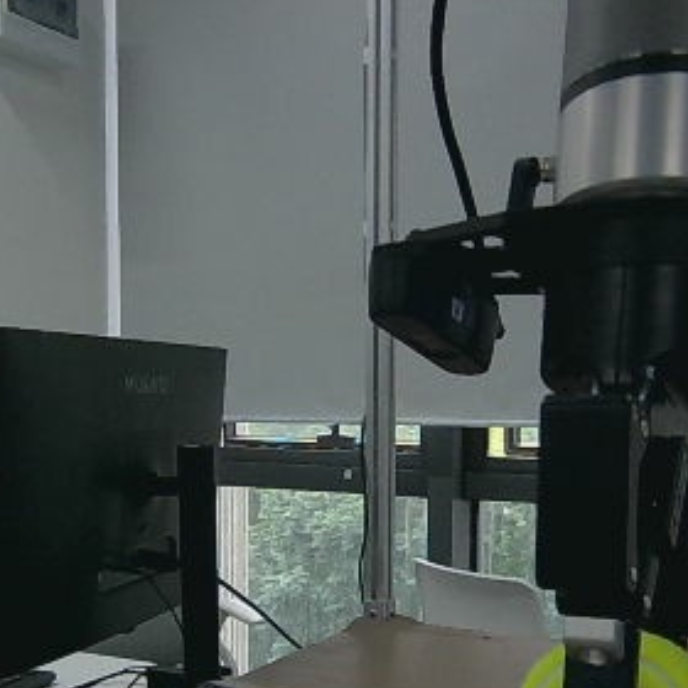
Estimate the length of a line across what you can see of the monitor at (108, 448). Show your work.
True span ≈ 31.5 cm
Edges: (97, 645), (115, 336)
Span in pixels = √((115 - 97)² + (645 - 336)²) = 310 px
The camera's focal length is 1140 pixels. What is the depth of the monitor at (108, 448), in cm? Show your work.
Distance from the camera = focal length · true span / span in pixels = 1140 · 31.5 / 310 = 115.8 cm
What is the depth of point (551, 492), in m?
0.340
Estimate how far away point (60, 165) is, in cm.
271.5
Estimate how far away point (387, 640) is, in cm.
130.2
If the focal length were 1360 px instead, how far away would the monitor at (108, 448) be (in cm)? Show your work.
Distance from the camera = focal length · true span / span in pixels = 1360 · 31.5 / 310 = 138.2 cm
